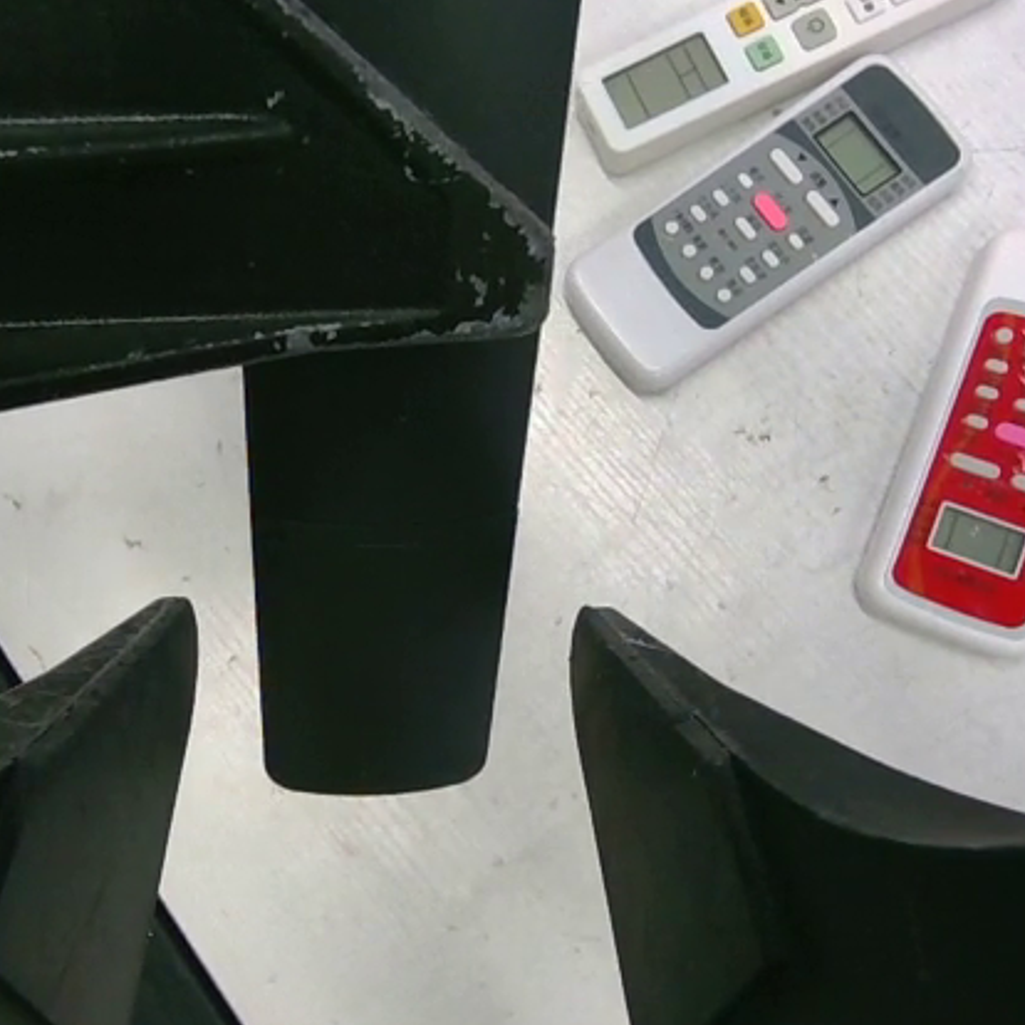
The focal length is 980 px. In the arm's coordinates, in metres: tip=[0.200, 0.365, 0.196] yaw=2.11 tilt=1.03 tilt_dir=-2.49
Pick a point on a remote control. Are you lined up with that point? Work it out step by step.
Remote control: pixel (830, 179)
Spot straight below the gripper: (379, 626)
Offset right in the picture ≈ 0.116 m
Offset up in the picture ≈ 0.152 m
Picture right, in the arm's axes = (cos(yaw), sin(yaw)) = (cos(2.11), sin(2.11)) = (-0.513, 0.858)
Picture up, in the arm's axes = (-sin(yaw), cos(yaw)) = (-0.858, -0.513)
Move = offset right × picture right + offset up × picture up = 0.116 × (-0.513, 0.858) + 0.152 × (-0.858, -0.513) = (-0.190, 0.022) m
New position = tip + move = (0.200, 0.365) + (-0.190, 0.022) = (0.010, 0.387) m
Length of the move = √((-0.190)² + 0.022²) = 0.191 m
Lined up (within 0.02 m)? 0.191 ≥ 0.02, so no
